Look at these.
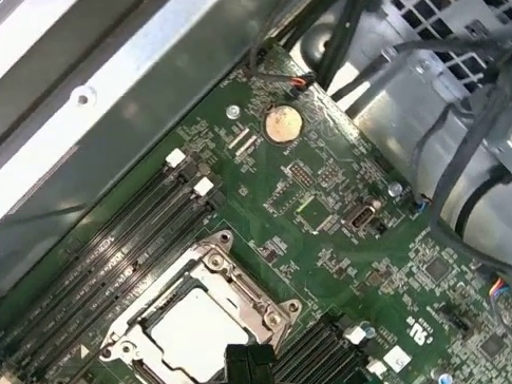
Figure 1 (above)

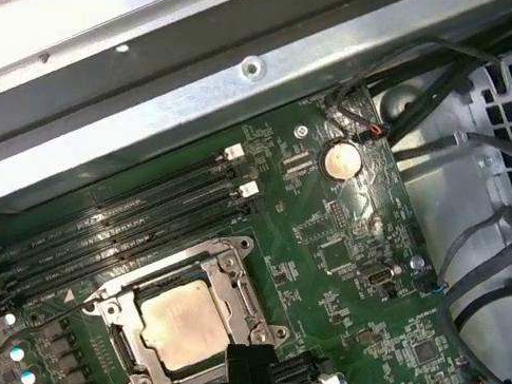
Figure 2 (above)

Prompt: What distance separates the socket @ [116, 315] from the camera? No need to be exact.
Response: About 9 inches from the camera.

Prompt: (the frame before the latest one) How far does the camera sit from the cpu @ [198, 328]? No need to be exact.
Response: Looks like 9 inches.

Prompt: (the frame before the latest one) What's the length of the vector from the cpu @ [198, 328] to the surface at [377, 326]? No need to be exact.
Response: I'd say 4 inches.

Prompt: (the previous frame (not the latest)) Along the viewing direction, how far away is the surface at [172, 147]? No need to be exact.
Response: It's roughly 9 inches from the lens.

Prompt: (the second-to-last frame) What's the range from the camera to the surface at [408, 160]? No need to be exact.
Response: Around 10 inches.

